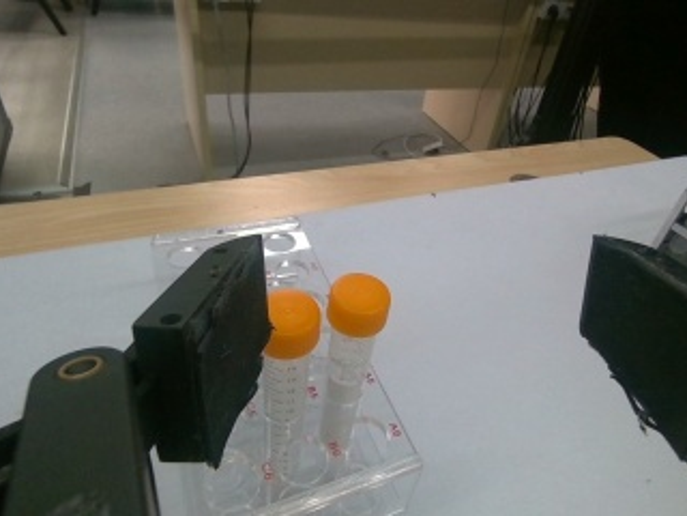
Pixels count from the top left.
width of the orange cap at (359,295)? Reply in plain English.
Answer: Just about 2.0 centimetres.
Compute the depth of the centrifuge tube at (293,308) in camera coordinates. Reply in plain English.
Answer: The depth is 14.7 centimetres.
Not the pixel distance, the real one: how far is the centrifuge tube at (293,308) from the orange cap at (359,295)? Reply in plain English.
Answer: The distance is about 2.3 centimetres.
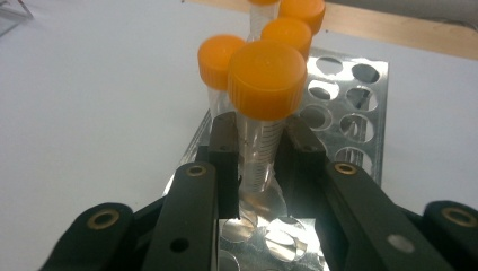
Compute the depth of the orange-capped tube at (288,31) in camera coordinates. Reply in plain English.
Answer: The depth is 8.8 centimetres.
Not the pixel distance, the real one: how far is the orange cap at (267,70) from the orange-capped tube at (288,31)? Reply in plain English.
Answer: The distance is about 3.8 centimetres.
